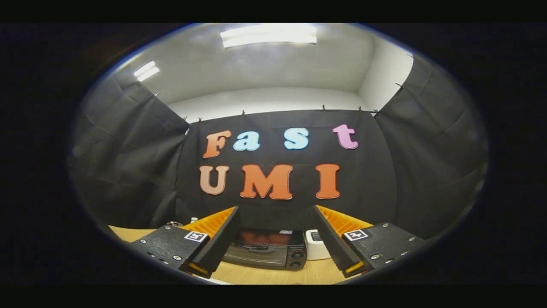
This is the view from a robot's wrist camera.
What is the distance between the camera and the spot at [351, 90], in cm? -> From the viewpoint of this photo, the spot at [351, 90] is 190.0 cm away.
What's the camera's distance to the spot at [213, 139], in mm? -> The camera is separated from the spot at [213, 139] by 1177 mm.
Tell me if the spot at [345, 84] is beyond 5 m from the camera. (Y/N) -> N
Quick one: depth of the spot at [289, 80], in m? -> The estimated depth of the spot at [289, 80] from the camera is 1.823 m.
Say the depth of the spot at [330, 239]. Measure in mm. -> The distance from the camera to the spot at [330, 239] is 90 mm.
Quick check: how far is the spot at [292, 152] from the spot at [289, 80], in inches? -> Taking depth into account, the spot at [292, 152] and the spot at [289, 80] are 61.5 in apart.
